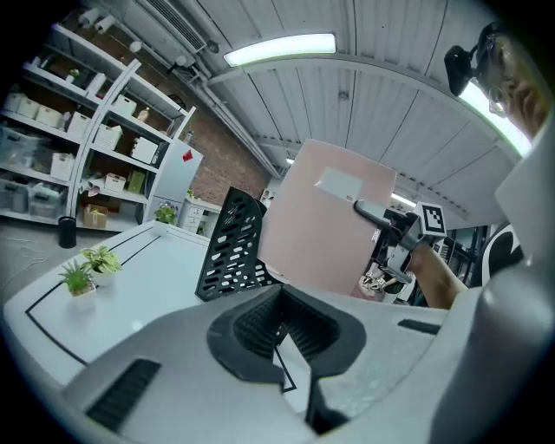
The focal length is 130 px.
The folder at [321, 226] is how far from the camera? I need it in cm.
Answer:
26.0 cm.
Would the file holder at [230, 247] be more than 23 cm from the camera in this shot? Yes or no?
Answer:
Yes.
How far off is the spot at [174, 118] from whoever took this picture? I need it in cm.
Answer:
145.5 cm.
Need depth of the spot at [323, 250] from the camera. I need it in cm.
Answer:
24.8 cm.
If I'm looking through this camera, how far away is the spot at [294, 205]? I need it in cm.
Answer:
28.1 cm.
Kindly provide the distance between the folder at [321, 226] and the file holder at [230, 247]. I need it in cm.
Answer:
21.0 cm.
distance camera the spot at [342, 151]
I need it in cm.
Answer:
27.9 cm.
